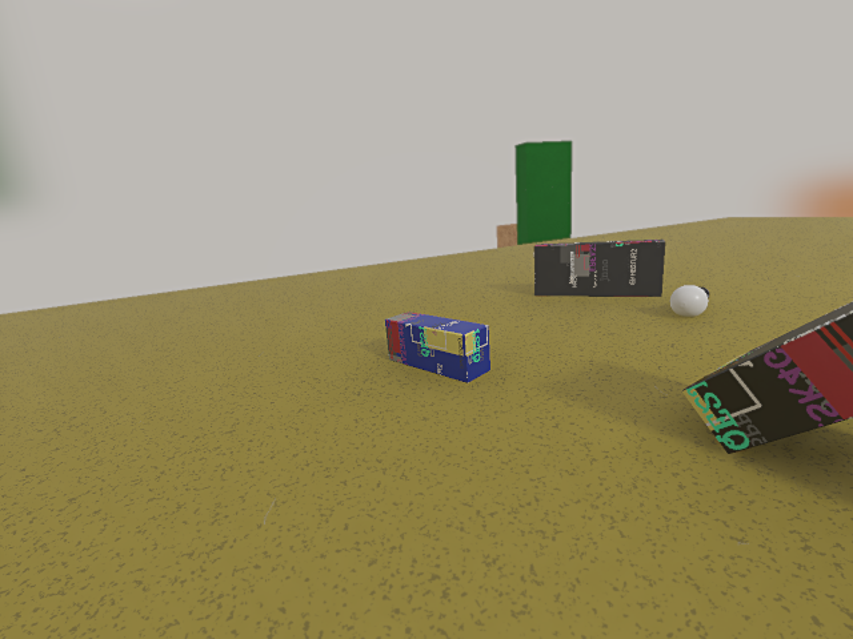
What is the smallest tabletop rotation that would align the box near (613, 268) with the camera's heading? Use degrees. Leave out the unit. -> 66
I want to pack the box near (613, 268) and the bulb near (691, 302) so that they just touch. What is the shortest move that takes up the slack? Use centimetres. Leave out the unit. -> 4.5
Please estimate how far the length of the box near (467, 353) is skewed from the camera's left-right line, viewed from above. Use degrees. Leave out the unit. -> 44
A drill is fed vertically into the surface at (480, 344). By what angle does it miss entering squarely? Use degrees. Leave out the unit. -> 90
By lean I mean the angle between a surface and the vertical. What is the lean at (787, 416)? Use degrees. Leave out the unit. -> 0
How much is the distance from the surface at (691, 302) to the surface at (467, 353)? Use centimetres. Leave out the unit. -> 21.0
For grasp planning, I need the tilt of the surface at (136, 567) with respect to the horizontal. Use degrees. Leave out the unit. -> 0
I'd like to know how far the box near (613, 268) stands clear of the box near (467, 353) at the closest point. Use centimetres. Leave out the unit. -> 20.1
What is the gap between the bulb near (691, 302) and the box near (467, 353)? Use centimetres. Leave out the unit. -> 18.4
